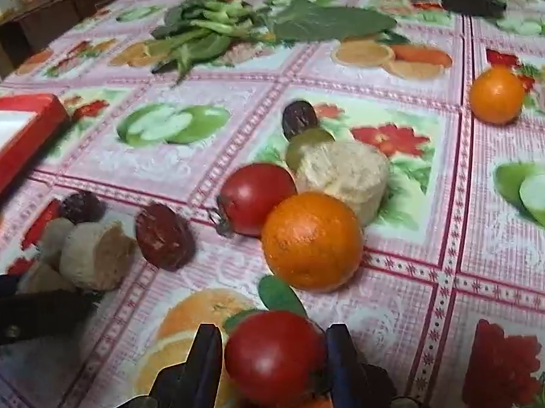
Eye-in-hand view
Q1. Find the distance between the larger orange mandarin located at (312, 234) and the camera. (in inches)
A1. around 4.8 inches

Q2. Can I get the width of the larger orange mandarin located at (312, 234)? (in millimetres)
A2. around 35 millimetres

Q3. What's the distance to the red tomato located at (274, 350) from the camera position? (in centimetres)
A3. around 10.1 centimetres

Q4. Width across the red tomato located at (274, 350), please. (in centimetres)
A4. around 2.6 centimetres

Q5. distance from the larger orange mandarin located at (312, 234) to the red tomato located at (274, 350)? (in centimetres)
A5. around 4.0 centimetres

